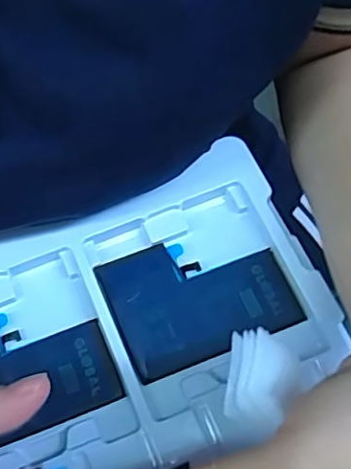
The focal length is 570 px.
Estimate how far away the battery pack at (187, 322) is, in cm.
29.8
